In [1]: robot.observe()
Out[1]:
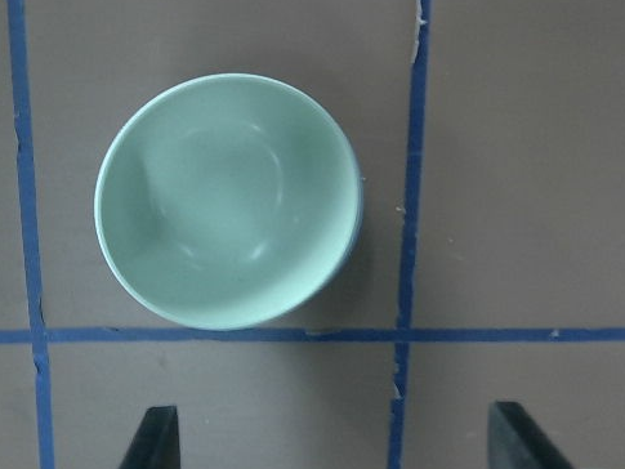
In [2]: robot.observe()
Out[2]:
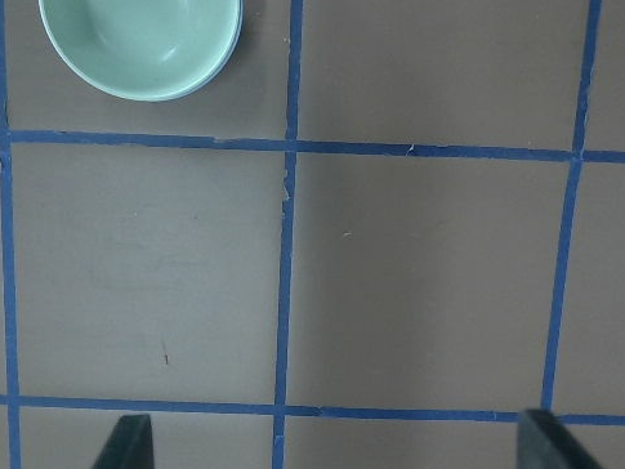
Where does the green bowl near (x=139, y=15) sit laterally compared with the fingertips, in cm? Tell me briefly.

My estimate is 12.9 cm to the left.

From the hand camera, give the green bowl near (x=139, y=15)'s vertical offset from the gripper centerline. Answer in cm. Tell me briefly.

Jog 17.6 cm up.

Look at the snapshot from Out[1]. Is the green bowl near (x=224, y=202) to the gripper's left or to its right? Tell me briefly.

My answer: left.

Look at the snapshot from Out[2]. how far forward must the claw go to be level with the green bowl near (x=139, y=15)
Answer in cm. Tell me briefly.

The green bowl near (x=139, y=15): 33.2 cm.

